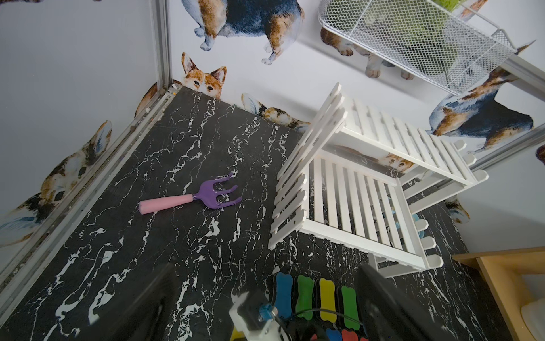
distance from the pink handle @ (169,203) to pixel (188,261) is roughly 11.8 cm
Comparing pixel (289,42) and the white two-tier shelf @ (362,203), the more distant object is pixel (289,42).
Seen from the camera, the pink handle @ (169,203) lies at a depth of 40.3 cm.
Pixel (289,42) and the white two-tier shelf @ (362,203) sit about 44.5 cm from each other.
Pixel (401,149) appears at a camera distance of 32.2 cm.
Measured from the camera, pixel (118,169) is 43.1 cm away.
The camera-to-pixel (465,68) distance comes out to 41.3 cm.
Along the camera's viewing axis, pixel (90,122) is 39.7 cm out.
